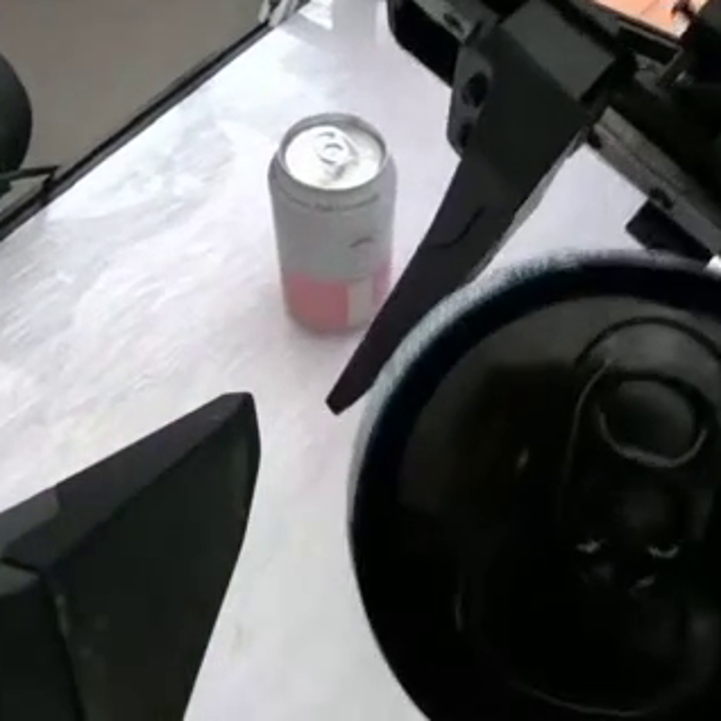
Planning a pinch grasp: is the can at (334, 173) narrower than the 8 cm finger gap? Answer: Yes
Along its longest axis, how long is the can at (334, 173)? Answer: My estimate is 12.3 cm.
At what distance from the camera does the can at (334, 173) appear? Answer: 36.3 cm from the camera.
